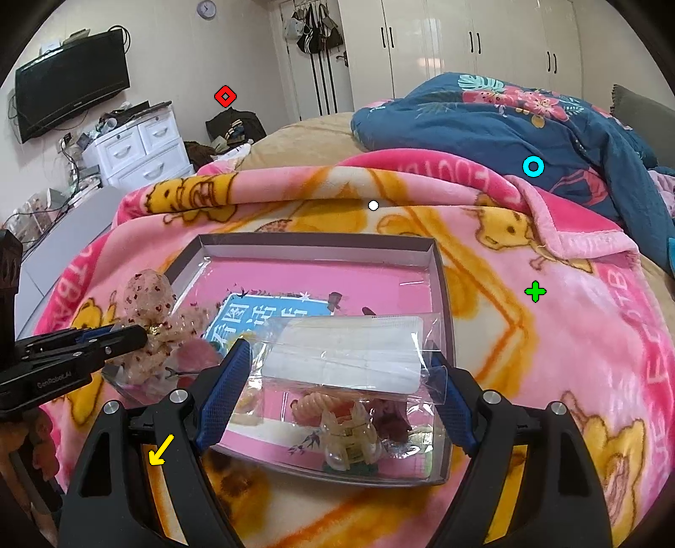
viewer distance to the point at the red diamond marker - 1788 mm
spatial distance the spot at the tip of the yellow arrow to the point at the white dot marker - 420 mm
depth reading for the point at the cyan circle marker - 324 mm
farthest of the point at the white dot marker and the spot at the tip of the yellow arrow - The point at the white dot marker
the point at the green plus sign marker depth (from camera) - 221 mm
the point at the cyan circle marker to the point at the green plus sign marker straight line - 268 mm
